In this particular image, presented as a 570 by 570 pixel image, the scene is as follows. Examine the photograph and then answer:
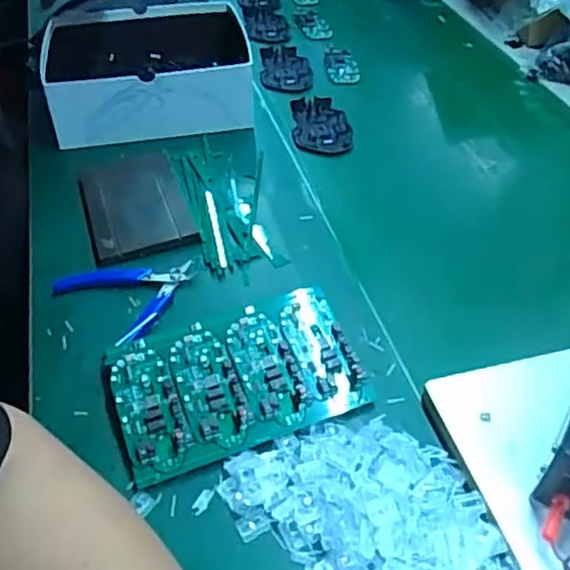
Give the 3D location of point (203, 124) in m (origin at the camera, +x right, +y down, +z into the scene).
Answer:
(-0.096, -0.189, 0.761)

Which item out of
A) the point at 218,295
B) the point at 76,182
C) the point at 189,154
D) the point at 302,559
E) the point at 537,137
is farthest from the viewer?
the point at 537,137

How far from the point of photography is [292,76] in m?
0.88

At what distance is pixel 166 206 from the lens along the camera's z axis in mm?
660

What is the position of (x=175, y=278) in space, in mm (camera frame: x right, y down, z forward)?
(-101, -7, 610)

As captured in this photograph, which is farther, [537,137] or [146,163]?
[537,137]

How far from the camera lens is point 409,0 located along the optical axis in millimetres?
1132

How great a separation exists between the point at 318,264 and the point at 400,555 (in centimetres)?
27.1

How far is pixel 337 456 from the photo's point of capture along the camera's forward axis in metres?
0.49

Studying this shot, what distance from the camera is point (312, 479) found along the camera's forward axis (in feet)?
1.57

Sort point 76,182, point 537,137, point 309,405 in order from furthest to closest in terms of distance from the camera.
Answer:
point 537,137 → point 76,182 → point 309,405

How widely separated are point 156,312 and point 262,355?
0.360ft

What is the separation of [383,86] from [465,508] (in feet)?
1.95

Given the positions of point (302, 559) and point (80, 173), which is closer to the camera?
point (302, 559)

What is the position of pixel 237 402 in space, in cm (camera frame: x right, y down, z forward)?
(-3.6, 8.7, 51.2)

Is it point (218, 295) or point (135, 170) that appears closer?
point (218, 295)

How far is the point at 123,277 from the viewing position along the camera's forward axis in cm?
60.1

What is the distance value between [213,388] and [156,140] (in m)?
0.36

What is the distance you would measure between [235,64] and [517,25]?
44.3 centimetres

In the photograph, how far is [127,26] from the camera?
0.81 metres

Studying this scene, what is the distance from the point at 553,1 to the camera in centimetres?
86.1

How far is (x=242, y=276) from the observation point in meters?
0.62

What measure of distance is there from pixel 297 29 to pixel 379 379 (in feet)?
2.15
